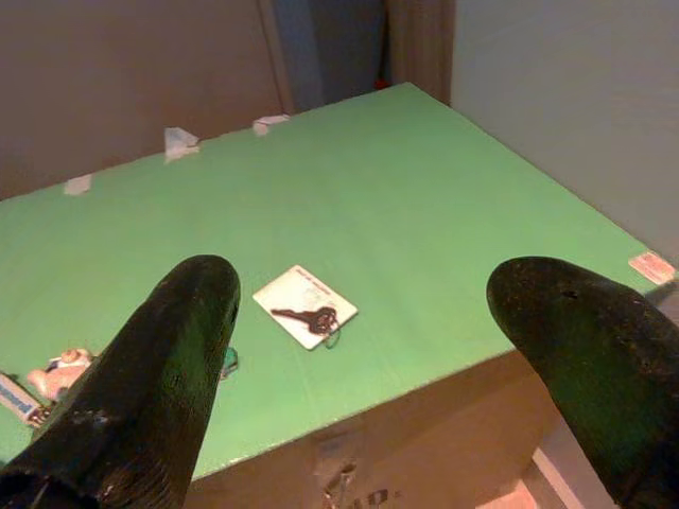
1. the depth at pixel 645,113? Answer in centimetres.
~31.7 centimetres
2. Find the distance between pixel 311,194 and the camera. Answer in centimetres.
~47.4 centimetres
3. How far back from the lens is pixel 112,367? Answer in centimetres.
~6.2 centimetres
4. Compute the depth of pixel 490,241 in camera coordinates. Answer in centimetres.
~38.6 centimetres
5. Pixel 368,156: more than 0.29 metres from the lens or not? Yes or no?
yes
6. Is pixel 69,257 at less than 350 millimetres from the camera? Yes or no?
no
